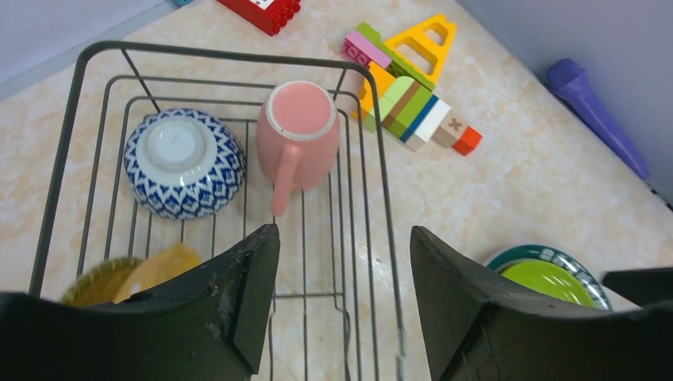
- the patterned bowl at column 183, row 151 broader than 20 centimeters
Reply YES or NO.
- NO.
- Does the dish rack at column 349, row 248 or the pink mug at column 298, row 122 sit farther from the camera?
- The dish rack.
